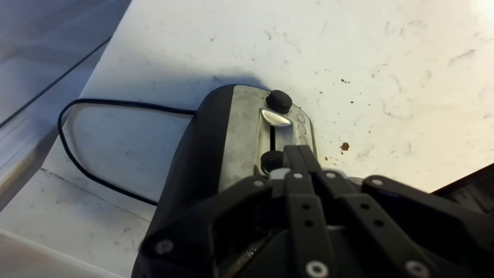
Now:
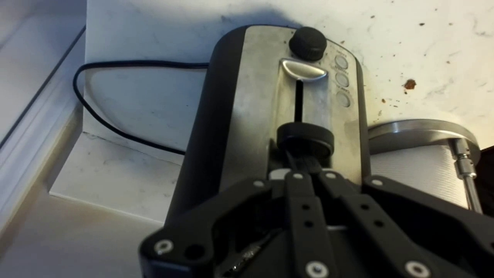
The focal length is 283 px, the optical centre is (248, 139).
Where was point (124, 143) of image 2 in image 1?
[82, 184]
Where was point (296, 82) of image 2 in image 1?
[270, 126]
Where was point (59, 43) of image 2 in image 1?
[33, 85]
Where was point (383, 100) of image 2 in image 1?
[326, 158]
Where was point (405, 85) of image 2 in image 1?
[341, 147]
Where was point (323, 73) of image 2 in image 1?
[289, 122]
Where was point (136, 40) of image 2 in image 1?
[136, 84]
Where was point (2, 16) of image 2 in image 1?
out of view
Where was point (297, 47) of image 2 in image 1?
[272, 102]
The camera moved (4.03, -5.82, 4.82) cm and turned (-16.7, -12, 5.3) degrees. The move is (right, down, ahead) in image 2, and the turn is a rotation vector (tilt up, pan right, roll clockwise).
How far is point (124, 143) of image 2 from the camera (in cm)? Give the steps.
Match in image 1: (82, 184)
Lens distortion: small
Corrected for the turn = (82, 184) rotated by (16.7, 12, -5.3) degrees = (156, 112)
Parallax in x = 156 - 124 = 32 px
Pixels from centre = 156 - 248 = -92 px
Depth = (focal length * move right - pixels from centre * move ahead) / parallax = (283 * 4.03 - (-92) * 4.82) / 32 = (1140.49 - (-443.44)) / 32 = 1583.93 / 32 = 49.5 cm
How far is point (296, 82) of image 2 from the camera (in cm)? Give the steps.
Match in image 1: (270, 126)
Lens distortion: small
Corrected for the turn = (270, 126) rotated by (16.7, 12, -5.3) degrees = (330, 32)
Parallax in y = 32 - 82 = -50 px
Pixels from centre = 32 - 139 = -107 px
Depth = (focal length * move down - pixels from centre * move ahead) / parallax = (283 * (-5.82) - (-107) * 4.82) / (-50) = (-1647.06 - (-515.74)) / (-50) = -1131.32 / (-50) = 22.6 cm
